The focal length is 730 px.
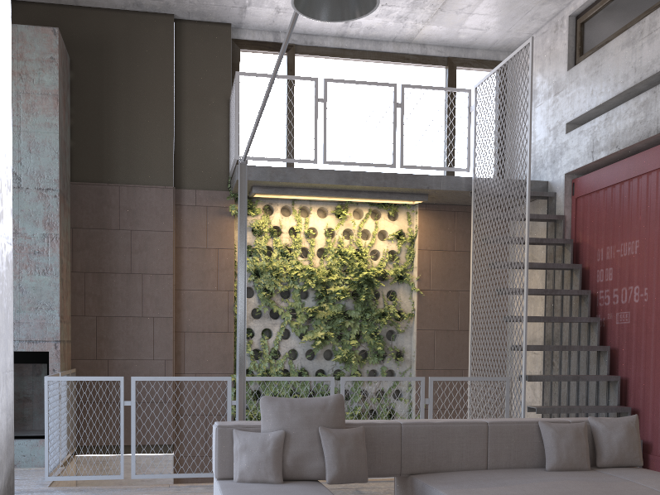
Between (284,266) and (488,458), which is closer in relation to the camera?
(488,458)

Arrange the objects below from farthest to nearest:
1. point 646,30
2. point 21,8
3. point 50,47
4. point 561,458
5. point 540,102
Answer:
1. point 540,102
2. point 21,8
3. point 50,47
4. point 646,30
5. point 561,458

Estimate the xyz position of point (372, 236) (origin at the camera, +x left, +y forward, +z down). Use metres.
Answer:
(-0.53, 9.38, -0.13)

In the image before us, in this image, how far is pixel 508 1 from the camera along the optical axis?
342 inches

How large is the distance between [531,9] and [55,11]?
5.37 metres

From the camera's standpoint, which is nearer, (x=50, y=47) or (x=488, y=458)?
(x=488, y=458)

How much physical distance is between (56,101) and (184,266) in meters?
2.23

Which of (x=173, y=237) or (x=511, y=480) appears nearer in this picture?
(x=511, y=480)

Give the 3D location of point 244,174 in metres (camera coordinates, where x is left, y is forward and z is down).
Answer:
(0.66, 5.73, -0.55)

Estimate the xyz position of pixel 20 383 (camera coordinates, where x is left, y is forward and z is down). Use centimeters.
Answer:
(326, 743, 141)

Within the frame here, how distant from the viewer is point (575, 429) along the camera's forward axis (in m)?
4.93

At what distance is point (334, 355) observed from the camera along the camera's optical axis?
9102mm

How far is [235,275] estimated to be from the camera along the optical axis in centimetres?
895

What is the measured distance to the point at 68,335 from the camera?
802cm

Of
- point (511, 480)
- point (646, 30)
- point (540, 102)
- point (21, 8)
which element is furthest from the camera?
point (540, 102)

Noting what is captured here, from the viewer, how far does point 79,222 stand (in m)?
8.40

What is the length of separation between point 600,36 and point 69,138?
5884 millimetres

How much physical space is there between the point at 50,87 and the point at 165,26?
1.76 m

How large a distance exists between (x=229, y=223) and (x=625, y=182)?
4369mm

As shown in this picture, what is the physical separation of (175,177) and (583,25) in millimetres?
4870

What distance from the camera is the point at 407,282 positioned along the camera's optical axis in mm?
9382

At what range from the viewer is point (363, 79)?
9630mm

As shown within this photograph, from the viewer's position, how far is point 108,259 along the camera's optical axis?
841 centimetres
